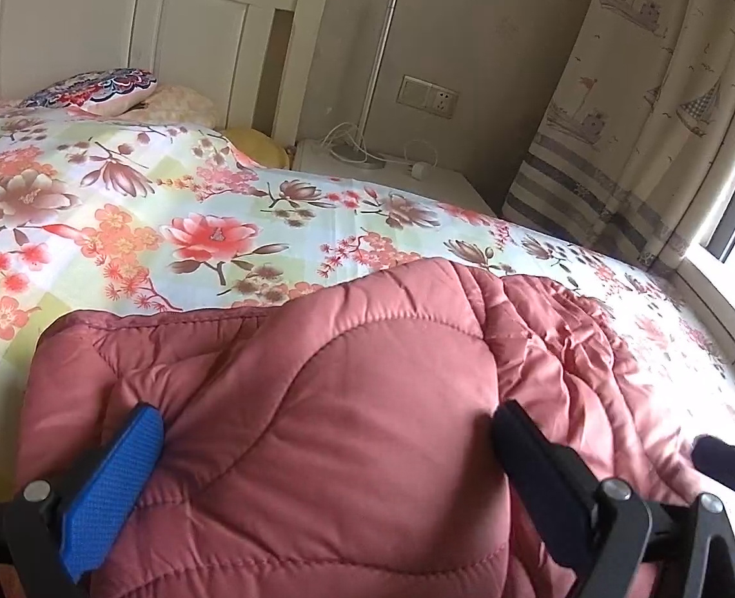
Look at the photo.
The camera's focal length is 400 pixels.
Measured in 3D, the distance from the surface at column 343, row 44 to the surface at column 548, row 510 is 118.8 cm.
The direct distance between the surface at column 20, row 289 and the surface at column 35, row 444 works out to 16.1 cm.
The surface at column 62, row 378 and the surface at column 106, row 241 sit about 19.8 cm from each other.
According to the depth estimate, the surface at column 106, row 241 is 25.3 cm from the camera.
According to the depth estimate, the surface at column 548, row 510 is 7.6 cm from the camera.
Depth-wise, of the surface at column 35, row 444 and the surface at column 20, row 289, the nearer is the surface at column 35, row 444.
